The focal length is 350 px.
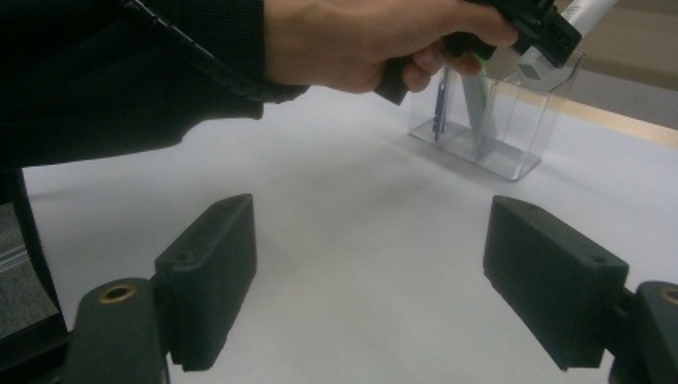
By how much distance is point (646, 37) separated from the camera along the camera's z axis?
123.9 centimetres

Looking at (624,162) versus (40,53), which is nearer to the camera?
(40,53)

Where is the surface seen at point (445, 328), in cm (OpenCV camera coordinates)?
(6.3, 8.1, 20.5)

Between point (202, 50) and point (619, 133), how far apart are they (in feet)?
1.383

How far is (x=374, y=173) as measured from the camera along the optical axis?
329mm

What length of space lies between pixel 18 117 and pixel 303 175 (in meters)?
0.201

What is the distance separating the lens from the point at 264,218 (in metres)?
0.284

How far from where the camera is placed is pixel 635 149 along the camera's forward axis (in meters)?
0.349

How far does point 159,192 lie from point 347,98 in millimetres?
257

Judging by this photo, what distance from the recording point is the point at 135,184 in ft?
1.058

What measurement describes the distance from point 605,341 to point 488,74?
0.269 metres

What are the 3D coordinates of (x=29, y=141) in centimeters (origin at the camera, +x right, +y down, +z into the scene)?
(-16.9, -2.8, 18.9)

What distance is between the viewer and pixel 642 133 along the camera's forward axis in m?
0.413

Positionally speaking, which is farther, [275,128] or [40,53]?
[275,128]

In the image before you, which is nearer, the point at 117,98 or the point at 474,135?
the point at 117,98

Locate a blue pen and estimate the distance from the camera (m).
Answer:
(438, 103), 0.333 m

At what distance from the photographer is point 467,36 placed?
247 millimetres

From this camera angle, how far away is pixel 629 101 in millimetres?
1538
